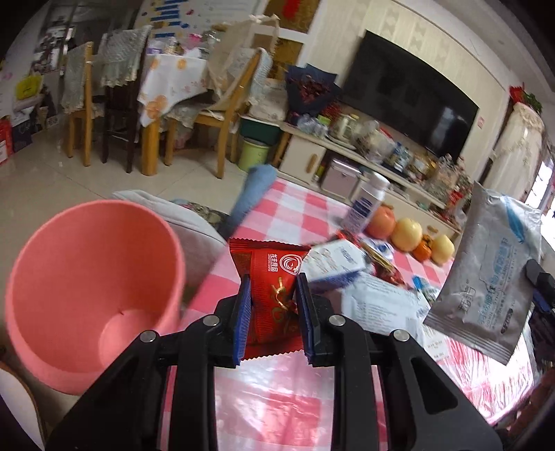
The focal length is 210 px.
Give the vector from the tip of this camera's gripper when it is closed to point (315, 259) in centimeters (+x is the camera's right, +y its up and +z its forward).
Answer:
(5.0, -0.5, 12.3)

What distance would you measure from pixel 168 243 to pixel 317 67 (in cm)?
171.9

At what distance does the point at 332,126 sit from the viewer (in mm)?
1363

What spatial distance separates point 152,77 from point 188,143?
0.840 meters

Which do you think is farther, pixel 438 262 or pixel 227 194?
pixel 227 194

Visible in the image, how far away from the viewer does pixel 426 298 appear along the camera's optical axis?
29.0 centimetres

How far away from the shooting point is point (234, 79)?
1036 mm

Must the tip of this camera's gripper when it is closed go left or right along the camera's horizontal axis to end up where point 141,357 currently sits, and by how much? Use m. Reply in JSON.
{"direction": "left", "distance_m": 0.046}

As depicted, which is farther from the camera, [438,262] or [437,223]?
[437,223]

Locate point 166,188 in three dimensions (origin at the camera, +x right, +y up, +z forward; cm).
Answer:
(-63.9, 22.5, 113.4)

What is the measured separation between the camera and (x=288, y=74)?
1.195 m

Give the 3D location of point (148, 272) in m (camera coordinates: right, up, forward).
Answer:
(-0.162, -0.059, 0.235)

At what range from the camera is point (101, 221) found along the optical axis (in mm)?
204

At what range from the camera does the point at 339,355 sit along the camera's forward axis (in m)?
0.062

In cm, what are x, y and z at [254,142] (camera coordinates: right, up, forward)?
(-14.5, 61.9, 147.3)

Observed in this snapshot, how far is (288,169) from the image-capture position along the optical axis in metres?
1.475

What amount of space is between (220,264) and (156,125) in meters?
1.167

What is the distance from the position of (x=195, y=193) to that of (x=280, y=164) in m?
0.638

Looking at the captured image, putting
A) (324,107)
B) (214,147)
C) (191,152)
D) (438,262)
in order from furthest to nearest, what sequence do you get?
(214,147) → (191,152) → (324,107) → (438,262)

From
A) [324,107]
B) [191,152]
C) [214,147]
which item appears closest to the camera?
[324,107]

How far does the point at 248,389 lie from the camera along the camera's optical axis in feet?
0.498

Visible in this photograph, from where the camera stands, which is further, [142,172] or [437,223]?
[437,223]

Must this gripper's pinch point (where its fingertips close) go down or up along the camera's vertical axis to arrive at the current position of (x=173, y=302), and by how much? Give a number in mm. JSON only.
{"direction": "down", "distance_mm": 24}

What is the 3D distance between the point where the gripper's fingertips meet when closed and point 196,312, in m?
0.121

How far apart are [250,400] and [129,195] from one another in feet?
1.083

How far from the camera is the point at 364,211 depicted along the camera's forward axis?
1.318 feet

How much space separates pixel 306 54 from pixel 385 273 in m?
1.681
